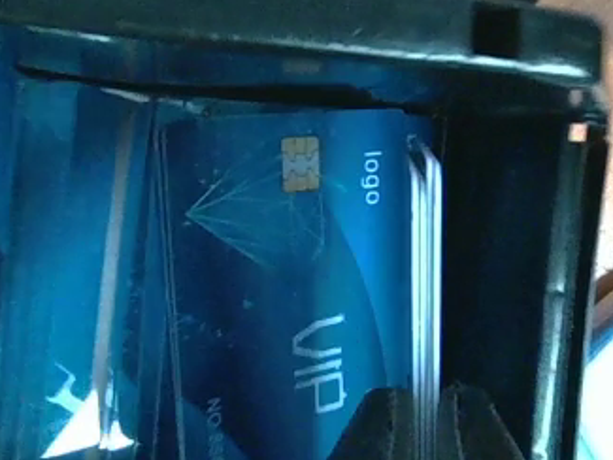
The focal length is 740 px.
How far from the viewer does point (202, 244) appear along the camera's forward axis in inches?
5.84

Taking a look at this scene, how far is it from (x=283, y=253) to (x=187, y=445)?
41 millimetres

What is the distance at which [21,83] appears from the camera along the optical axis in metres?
0.133

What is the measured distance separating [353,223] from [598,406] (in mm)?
81

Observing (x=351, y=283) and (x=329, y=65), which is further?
(x=351, y=283)

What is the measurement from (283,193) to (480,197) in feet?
0.137

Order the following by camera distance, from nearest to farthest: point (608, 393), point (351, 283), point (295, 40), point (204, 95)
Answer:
1. point (295, 40)
2. point (204, 95)
3. point (351, 283)
4. point (608, 393)

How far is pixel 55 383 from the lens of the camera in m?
0.142

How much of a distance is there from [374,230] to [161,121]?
0.164 ft

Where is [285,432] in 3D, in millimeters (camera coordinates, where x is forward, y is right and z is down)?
(159, -4, 42)

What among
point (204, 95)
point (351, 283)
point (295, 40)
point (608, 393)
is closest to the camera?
point (295, 40)

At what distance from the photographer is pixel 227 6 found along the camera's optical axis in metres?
0.080

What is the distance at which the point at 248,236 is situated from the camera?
15.1cm

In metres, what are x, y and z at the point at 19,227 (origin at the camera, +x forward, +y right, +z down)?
(0.137, -0.049, -0.001)

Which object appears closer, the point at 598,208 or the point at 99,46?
the point at 99,46

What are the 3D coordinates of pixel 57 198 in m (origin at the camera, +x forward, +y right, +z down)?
(0.138, -0.044, -0.006)

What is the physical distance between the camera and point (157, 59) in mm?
94

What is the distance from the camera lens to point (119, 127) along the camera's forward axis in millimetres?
141

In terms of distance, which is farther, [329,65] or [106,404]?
[106,404]

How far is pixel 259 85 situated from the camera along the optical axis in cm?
11.8

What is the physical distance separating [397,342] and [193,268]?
49 mm

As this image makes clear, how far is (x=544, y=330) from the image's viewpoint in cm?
14.0

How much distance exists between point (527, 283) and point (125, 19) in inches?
3.83
